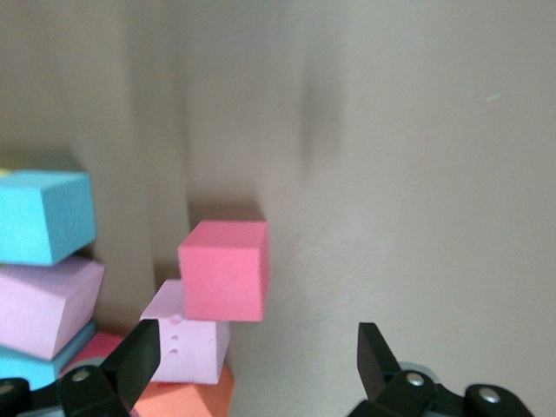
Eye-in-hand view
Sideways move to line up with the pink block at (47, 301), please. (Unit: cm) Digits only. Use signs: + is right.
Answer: -17.1
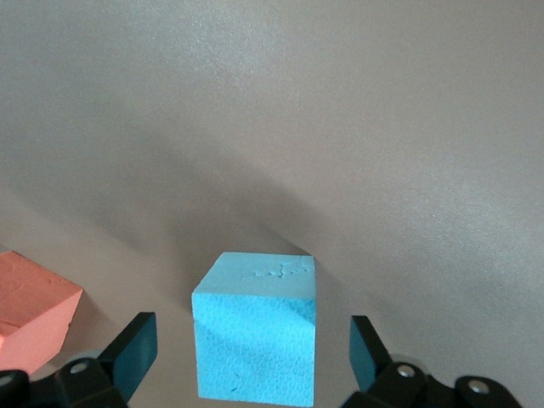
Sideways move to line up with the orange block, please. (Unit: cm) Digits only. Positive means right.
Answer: -13.8
